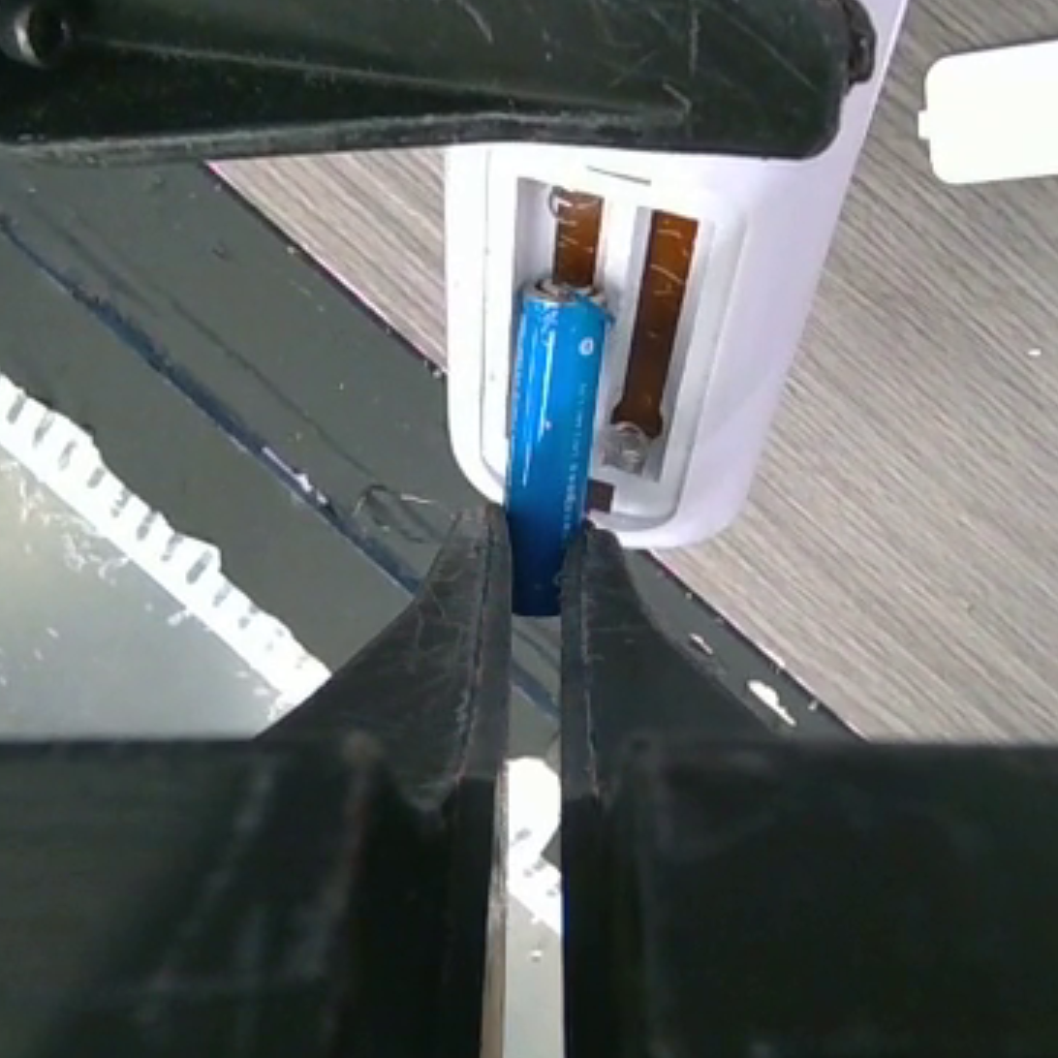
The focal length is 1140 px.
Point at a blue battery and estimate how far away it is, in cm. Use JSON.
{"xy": [562, 318], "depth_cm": 12.5}
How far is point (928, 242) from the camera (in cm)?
25.8
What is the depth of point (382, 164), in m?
0.293
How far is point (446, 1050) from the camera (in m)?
0.073
